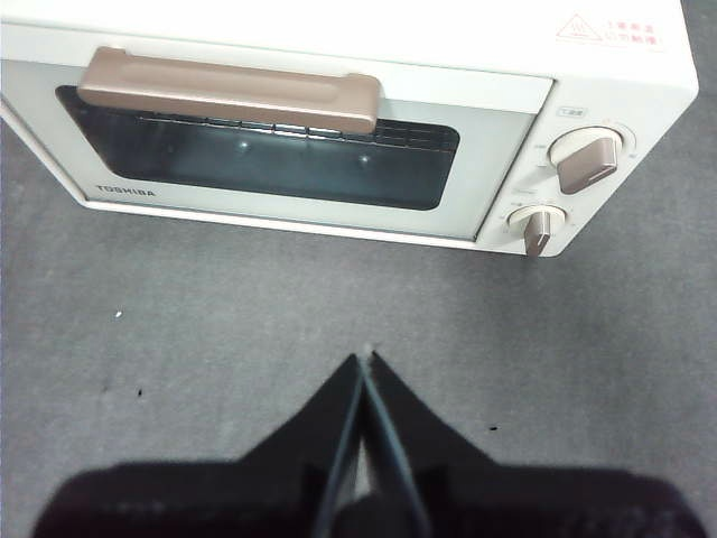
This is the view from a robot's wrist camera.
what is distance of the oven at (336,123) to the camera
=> Along the camera's viewing axis, the oven at (336,123) is 22.5 cm out.
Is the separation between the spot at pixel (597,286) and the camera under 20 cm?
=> no
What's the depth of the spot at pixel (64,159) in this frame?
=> The distance from the camera to the spot at pixel (64,159) is 32.5 cm.
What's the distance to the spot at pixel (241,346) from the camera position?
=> The estimated depth of the spot at pixel (241,346) from the camera is 36.8 cm.
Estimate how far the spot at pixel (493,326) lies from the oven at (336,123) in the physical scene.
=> The real-world distance between the oven at (336,123) and the spot at pixel (493,326) is approximately 22.3 cm.
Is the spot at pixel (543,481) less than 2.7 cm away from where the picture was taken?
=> no
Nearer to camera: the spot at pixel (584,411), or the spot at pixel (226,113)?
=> In the comparison between the spot at pixel (584,411) and the spot at pixel (226,113), the closer to the camera is the spot at pixel (226,113).
